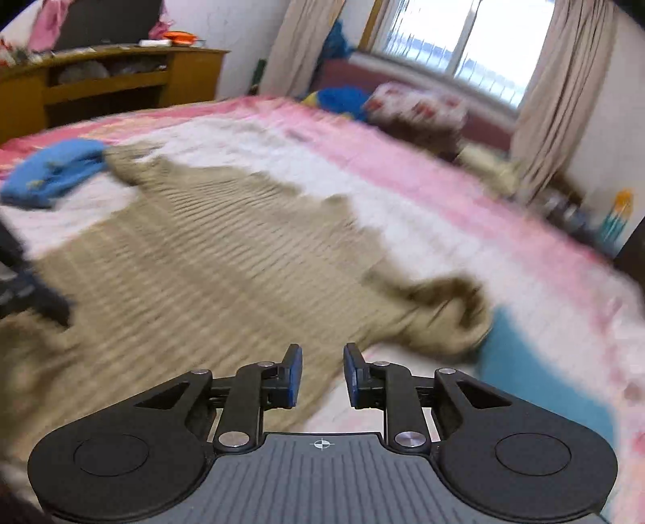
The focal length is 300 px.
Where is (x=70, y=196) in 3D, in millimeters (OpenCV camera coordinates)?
(-392, -127, 329)

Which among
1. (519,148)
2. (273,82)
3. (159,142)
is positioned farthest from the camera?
(273,82)

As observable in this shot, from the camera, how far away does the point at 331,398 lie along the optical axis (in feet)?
0.75

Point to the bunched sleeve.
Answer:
(448, 318)

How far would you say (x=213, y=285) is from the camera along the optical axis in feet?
0.93

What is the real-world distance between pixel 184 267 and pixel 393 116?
1.63 meters

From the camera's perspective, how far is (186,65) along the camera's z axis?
43.57 inches

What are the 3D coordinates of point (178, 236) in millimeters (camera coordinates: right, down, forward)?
(-166, -48, 315)

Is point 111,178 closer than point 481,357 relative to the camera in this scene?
No

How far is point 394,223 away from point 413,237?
0.145 ft

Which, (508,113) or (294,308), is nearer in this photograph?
(294,308)

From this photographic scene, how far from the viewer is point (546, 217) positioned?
1573 mm

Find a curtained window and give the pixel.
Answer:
(463, 40)

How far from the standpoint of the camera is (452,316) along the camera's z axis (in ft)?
0.99

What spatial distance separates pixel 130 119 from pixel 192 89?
32.30 inches

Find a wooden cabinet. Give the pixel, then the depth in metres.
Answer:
(113, 84), 0.839 metres

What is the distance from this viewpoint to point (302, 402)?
0.722ft

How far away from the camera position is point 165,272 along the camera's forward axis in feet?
0.92

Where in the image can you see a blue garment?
(53, 173)

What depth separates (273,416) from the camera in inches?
8.14

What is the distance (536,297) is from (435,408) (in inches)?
23.36
